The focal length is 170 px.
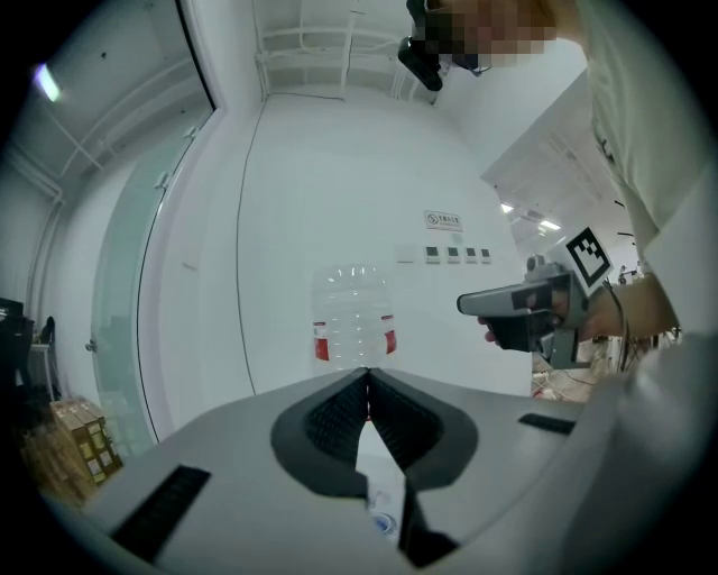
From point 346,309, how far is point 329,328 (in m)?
0.064

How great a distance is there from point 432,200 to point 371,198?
0.373 meters

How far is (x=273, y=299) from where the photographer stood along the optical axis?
659 millimetres

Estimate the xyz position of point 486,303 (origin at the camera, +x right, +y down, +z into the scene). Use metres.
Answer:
(0.139, 0.019, 0.163)

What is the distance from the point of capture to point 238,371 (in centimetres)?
57.7

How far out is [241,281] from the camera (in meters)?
0.644

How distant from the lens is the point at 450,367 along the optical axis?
0.731 metres

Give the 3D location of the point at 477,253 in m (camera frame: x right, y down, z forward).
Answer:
(0.689, -0.199, 0.877)

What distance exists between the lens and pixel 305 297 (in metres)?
0.684

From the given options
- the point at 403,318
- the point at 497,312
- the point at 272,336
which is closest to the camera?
the point at 497,312

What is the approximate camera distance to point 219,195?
68.4 cm

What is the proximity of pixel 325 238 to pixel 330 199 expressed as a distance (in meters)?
0.222

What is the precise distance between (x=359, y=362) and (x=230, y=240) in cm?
77.1

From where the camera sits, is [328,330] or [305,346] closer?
[328,330]

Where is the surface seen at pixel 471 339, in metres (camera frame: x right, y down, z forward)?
(0.582, 0.277, 0.776)

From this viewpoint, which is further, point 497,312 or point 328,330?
point 328,330

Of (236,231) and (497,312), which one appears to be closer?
(497,312)

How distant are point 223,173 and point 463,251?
1.450 m

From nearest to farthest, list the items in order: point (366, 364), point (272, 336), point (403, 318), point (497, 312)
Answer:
point (497, 312), point (366, 364), point (272, 336), point (403, 318)

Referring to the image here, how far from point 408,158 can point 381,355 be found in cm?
117.3

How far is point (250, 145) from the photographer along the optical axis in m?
0.770

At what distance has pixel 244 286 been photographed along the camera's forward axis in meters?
0.643

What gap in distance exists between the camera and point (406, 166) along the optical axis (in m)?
0.916
